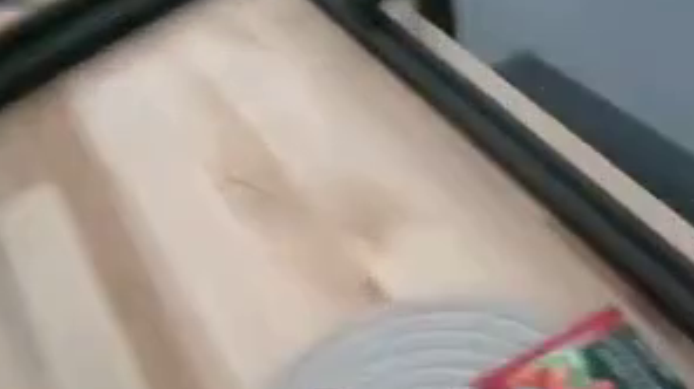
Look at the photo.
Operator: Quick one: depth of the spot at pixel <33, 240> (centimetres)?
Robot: ~48 centimetres
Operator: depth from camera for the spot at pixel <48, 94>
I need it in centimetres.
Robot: ~58 centimetres
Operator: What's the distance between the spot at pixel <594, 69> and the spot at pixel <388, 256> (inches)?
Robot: ~55 inches
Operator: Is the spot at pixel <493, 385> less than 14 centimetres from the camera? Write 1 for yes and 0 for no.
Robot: 0
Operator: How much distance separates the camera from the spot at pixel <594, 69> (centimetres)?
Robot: ~168 centimetres
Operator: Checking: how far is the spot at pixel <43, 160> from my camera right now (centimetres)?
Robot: ~53 centimetres
